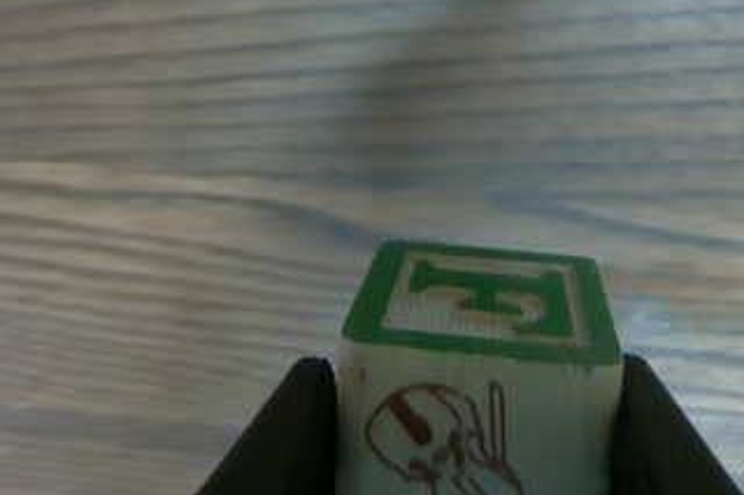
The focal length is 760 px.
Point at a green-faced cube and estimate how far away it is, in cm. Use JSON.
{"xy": [480, 354], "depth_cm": 7.5}
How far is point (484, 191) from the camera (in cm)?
18.8
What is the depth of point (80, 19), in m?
0.189
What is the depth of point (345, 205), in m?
0.192
